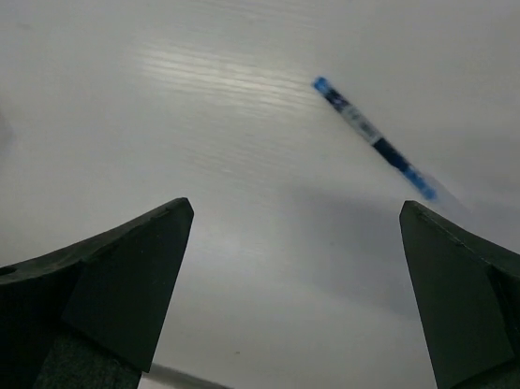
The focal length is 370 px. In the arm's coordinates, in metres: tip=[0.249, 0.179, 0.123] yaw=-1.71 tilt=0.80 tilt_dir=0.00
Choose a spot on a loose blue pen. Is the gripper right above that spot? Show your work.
Loose blue pen: pixel (376, 139)
Spot straight below the gripper: (323, 176)
Offset right in the picture ≈ 0.036 m
Offset up in the picture ≈ 0.026 m
Picture right, in the arm's axes = (cos(yaw), sin(yaw)) = (cos(-1.71), sin(-1.71)) = (-0.139, -0.990)
Picture up, in the arm's axes = (-sin(yaw), cos(yaw)) = (0.990, -0.139)
Move = offset right × picture right + offset up × picture up = 0.036 × (-0.139, -0.990) + 0.026 × (0.990, -0.139) = (0.021, -0.039) m
New position = tip + move = (0.249, 0.179) + (0.021, -0.039) = (0.270, 0.140) m
Distance to move = √(0.021² + (-0.039)²) = 0.044 m
Lined up (within 0.02 m)? 0.044 ≥ 0.02, so no
